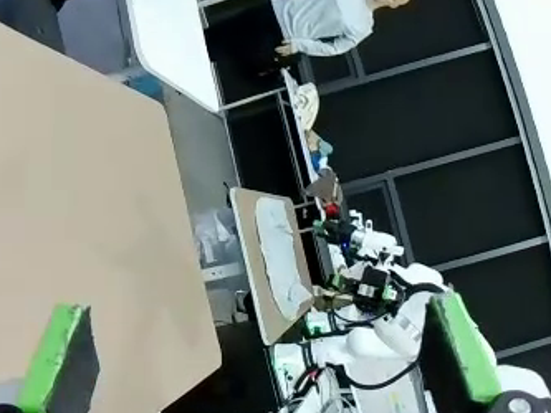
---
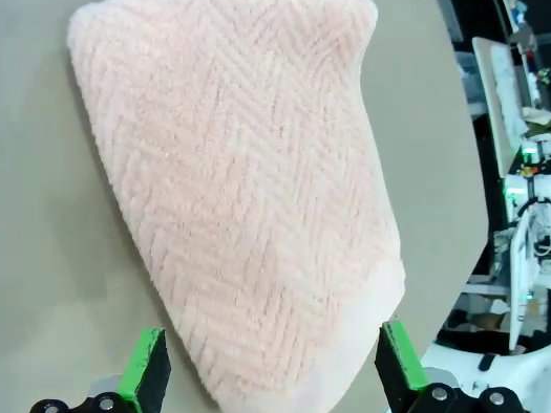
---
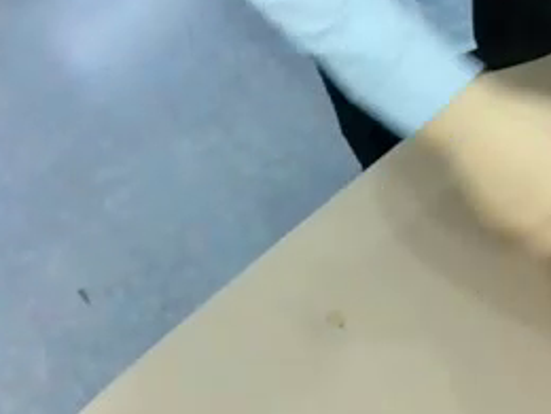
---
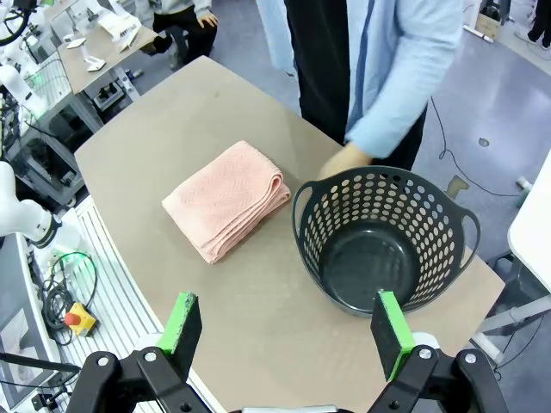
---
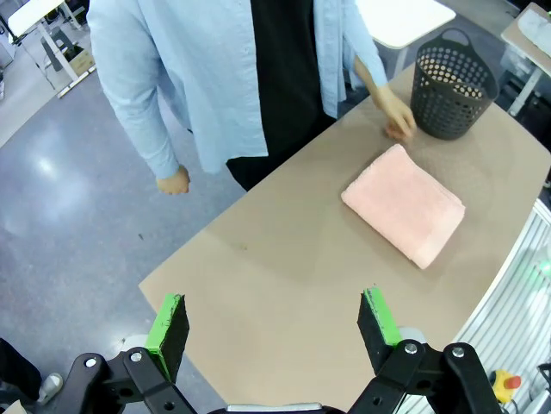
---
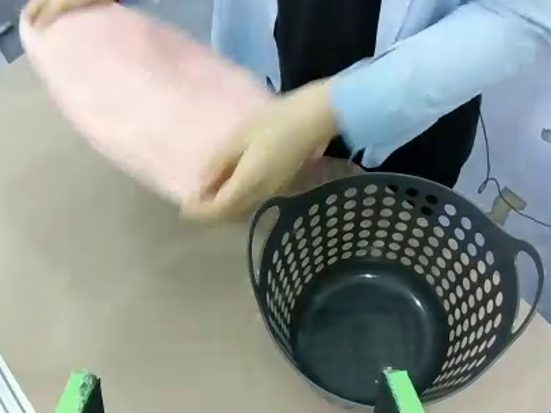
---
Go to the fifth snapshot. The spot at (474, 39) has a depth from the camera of 2.34 meters.
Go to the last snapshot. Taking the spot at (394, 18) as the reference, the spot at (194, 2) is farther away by 1.93 meters.
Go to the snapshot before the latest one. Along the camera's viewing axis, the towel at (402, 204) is 0.67 meters out.
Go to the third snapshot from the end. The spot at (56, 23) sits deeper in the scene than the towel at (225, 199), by 1.88 meters.
